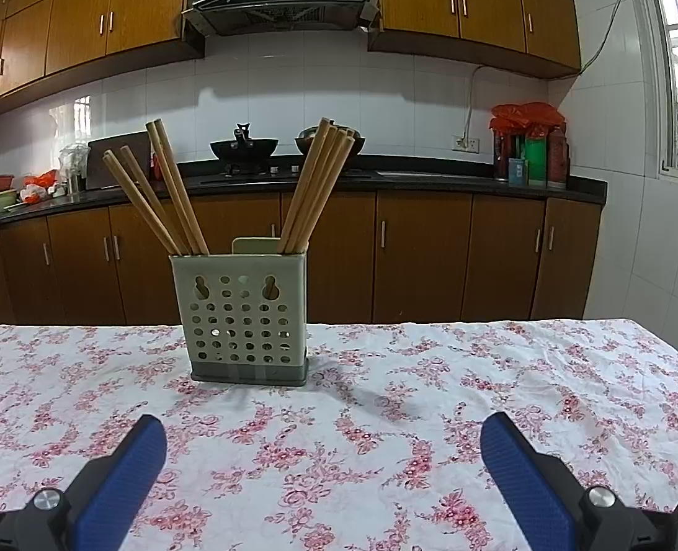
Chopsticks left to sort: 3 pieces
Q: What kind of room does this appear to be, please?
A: A kitchen
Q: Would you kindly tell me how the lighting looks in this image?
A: The scene is lit well enough to see clearly, with bright light near the window on the right.
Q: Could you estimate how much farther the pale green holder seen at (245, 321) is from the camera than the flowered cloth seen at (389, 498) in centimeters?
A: about 12 cm
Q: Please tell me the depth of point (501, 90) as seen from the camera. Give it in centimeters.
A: about 192 cm
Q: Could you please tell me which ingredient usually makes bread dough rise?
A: Yeast
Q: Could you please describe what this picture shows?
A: A perforated holder with wooden chopsticks stands on a table covered in a floral cloth, with kitchen cabinets and a counter behind it and two gripper fingers in the foreground.
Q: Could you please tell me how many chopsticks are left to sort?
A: 3 pieces
